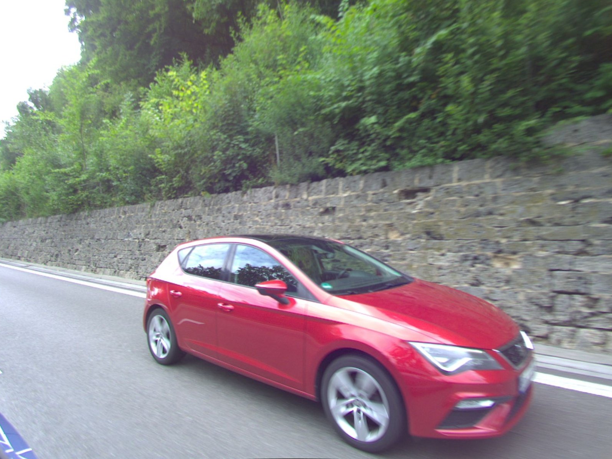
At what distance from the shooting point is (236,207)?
30.1 ft

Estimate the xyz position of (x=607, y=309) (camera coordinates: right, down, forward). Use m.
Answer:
(3.41, 0.88, 4.43)

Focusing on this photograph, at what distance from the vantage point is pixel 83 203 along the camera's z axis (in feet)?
52.7

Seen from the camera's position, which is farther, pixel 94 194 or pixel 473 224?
pixel 94 194

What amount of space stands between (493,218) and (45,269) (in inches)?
744

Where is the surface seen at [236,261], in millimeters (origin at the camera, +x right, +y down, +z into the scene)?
(-1045, 478, 5748)

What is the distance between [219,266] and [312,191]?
2970 millimetres

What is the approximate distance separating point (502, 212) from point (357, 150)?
278 cm

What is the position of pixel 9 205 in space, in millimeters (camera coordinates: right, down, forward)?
(-20391, -1561, 25692)

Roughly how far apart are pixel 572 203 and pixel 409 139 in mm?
2568

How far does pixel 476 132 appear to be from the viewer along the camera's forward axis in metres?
5.85

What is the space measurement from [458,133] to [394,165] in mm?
1293

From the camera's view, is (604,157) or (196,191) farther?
(196,191)

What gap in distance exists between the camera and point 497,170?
5.55 meters

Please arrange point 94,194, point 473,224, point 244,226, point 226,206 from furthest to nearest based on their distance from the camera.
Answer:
point 94,194 → point 226,206 → point 244,226 → point 473,224

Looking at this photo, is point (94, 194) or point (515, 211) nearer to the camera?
point (515, 211)

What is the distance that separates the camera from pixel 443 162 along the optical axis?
6.11 metres

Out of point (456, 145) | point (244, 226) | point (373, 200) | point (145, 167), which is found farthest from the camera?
point (145, 167)

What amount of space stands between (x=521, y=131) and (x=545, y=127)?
0.28 meters

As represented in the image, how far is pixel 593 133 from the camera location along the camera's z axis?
4888 millimetres

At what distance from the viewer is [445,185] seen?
5947mm

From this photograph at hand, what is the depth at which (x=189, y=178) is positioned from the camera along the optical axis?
36.4ft

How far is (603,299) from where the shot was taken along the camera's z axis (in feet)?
14.7
